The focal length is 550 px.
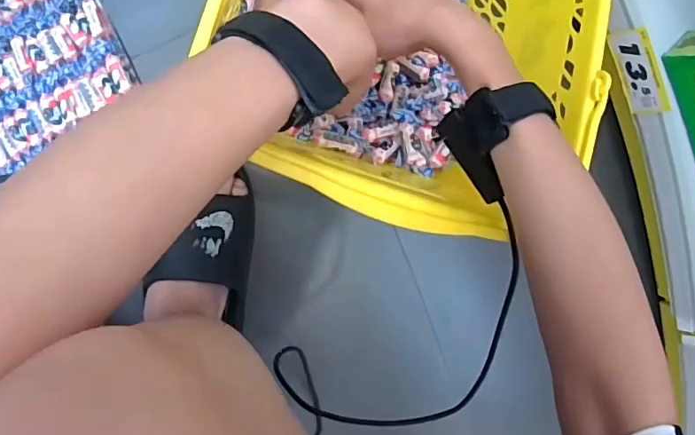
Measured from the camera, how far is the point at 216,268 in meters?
0.50

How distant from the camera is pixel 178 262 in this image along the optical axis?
477mm

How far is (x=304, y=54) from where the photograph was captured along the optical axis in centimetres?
24.1

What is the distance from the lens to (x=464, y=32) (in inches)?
13.30

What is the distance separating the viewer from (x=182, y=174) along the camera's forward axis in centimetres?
19.8

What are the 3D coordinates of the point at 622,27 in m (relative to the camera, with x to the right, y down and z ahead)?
(0.323, -0.221, 0.546)

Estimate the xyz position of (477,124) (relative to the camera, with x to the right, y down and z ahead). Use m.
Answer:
(0.083, -0.059, 0.336)

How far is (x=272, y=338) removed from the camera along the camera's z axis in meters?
0.60

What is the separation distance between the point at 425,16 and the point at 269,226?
306 mm

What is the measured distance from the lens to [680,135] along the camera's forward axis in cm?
58.0

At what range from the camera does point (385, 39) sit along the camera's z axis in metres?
0.37

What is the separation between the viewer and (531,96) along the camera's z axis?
316mm

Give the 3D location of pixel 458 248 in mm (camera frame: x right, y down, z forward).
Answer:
(136, 36, 658)
